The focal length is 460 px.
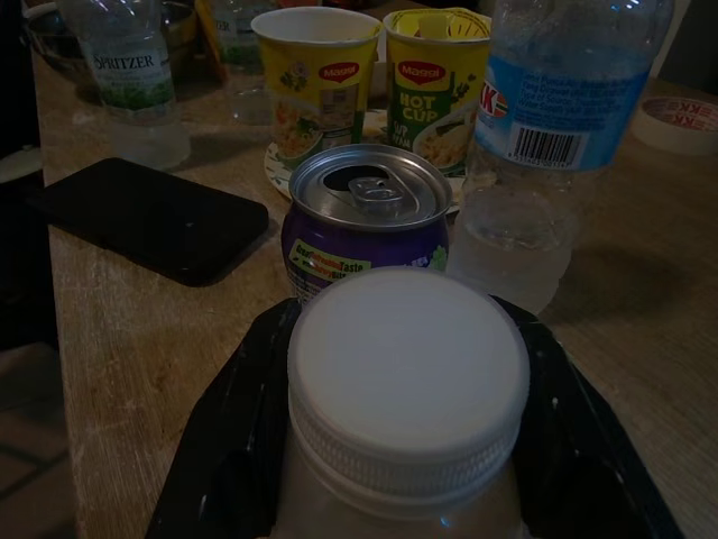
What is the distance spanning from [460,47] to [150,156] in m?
0.240

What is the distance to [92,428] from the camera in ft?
0.618

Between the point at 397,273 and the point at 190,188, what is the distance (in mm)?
275

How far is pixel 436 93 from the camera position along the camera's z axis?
302 mm

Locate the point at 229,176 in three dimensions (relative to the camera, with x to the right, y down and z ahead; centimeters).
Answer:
(-10.3, -7.0, 35.2)

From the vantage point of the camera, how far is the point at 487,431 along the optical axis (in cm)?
5.7

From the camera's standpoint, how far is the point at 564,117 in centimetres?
16.9

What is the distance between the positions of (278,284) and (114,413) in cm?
10.2

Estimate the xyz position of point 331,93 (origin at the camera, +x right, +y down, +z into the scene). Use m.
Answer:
(-0.020, -0.113, 0.296)

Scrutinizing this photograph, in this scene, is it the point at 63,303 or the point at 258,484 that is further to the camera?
the point at 63,303

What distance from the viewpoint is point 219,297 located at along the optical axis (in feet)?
0.818

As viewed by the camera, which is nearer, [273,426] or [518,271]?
[273,426]

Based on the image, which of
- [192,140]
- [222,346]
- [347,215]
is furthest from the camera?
[192,140]

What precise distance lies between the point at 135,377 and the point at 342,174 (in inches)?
5.45

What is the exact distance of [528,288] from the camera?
0.231 meters

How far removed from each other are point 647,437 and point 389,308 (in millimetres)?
186

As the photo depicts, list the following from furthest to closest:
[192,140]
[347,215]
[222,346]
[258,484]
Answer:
1. [192,140]
2. [222,346]
3. [347,215]
4. [258,484]

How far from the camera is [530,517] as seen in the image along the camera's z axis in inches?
2.67

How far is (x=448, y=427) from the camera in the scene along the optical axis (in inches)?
2.26

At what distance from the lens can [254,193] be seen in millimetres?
333

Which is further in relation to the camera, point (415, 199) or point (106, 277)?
point (106, 277)

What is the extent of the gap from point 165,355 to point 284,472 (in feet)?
0.560

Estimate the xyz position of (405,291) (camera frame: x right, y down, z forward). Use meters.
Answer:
(0.007, 0.004, 0.074)
